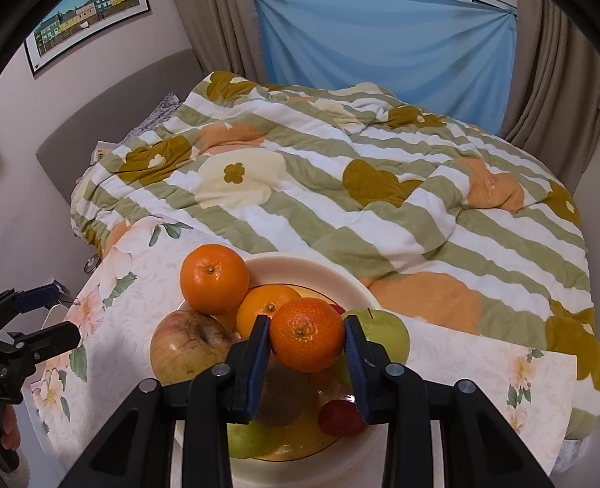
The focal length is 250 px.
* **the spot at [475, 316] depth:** 31.0 cm
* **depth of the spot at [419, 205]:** 44.7 cm
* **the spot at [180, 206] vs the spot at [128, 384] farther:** The spot at [180, 206]
